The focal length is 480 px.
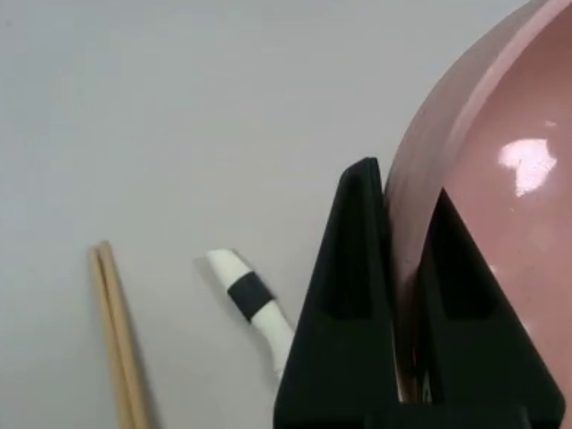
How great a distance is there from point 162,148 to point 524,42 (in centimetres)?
36.4

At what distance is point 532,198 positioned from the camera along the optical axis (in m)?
0.14

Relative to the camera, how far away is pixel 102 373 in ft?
1.06

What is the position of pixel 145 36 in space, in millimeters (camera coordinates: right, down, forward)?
(-132, -172, 483)

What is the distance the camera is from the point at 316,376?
7.0 cm

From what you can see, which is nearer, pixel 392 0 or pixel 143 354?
pixel 143 354

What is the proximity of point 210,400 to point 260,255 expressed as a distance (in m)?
0.10

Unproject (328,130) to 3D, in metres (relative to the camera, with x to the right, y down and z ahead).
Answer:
(0.039, -0.075, 0.428)

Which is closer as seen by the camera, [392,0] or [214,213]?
[214,213]

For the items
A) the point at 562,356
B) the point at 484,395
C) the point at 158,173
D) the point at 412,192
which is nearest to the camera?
the point at 484,395

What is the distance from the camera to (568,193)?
0.463 ft

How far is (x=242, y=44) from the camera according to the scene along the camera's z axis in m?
0.48

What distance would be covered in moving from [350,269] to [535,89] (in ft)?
0.27

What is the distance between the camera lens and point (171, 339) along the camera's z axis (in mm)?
334

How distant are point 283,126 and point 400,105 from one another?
11.4cm

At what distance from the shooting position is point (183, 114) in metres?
0.43

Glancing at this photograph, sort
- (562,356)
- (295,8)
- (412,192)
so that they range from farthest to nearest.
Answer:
(295,8)
(562,356)
(412,192)

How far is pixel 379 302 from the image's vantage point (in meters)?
0.08

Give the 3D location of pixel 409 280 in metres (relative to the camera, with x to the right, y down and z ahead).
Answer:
(0.022, 0.012, 0.084)

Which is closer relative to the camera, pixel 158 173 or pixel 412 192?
pixel 412 192

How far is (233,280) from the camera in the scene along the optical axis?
0.34 meters

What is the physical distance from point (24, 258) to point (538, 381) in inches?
14.54

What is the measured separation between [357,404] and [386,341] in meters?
0.01
